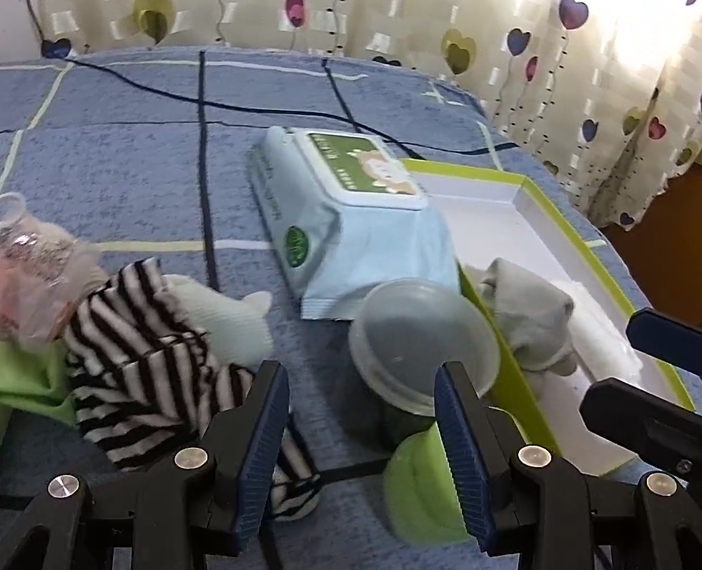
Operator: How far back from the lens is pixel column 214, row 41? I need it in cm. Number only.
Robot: 50.5
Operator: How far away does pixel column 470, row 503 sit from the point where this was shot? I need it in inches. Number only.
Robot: 3.1
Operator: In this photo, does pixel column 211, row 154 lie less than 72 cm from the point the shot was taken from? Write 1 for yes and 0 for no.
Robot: 1
